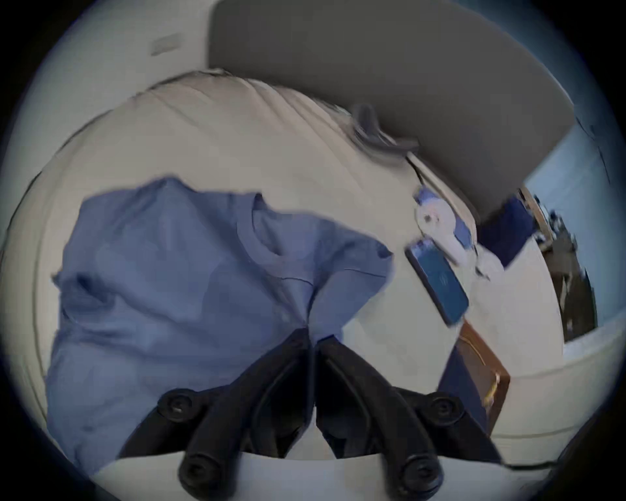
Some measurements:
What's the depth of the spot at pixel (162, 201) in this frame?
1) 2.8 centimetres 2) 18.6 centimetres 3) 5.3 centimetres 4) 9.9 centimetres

2)

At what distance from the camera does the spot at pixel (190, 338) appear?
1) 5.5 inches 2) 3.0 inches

1)

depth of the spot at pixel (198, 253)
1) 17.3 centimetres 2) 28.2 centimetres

1)

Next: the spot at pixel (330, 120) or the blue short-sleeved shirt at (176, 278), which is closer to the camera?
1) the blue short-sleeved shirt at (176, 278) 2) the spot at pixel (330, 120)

1)

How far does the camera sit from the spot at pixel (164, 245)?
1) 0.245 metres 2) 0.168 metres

2)

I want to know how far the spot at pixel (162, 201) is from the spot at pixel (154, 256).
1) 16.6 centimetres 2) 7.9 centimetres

2)

